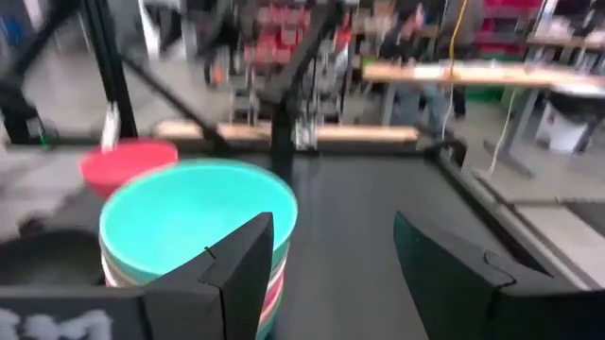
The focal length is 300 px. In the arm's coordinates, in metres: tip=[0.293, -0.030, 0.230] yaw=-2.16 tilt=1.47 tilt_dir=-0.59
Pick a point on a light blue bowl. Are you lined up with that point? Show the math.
Light blue bowl: pixel (171, 212)
Where the gripper would land if lowered straight down: below the image
Error right in the image ≈ -0.132 m
Error up in the image ≈ 0.146 m
Image right, in the arm's axes = (cos(yaw), sin(yaw)) = (cos(-2.16), sin(-2.16)) = (-0.556, -0.831)
Image up, in the arm's axes = (-sin(yaw), cos(yaw)) = (0.831, -0.556)
Move = error right * image right + error up * image up = -0.132 * (-0.556, -0.831) + 0.146 * (0.831, -0.556) = (0.195, 0.029) m
Target = tip + move = (0.293, -0.030) + (0.195, 0.029) = (0.488, -0.001) m
Length of the move = sqrt(0.195^2 + 0.029^2) = 0.197 m
Lined up (within 0.02 m)? 0.197 >= 0.02, so no
